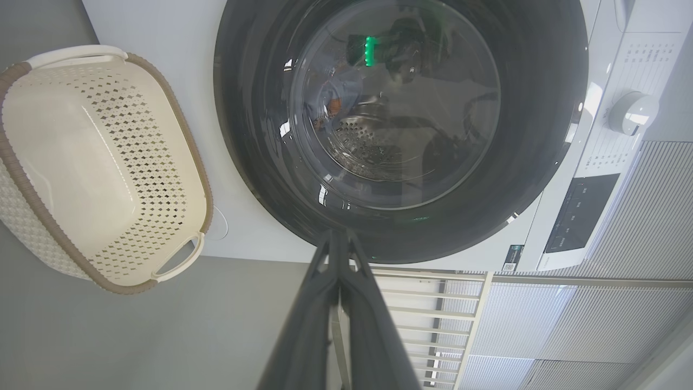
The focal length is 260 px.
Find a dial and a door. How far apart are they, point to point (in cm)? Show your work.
Dial: pixel (628, 110), depth ≈ 31.2 cm
Door: pixel (249, 135), depth ≈ 37.3 cm
Gap in the image plane ≈ 49.3 cm
Depth gap = 37.3 − 31.2 = 6.1 cm
Total distance = √(gap in the image plane² + depth gap²) = √(49.3² + 6.1²) = 49.7 cm
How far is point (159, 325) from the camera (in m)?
0.494
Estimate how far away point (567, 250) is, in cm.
44.1
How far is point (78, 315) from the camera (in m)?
0.356
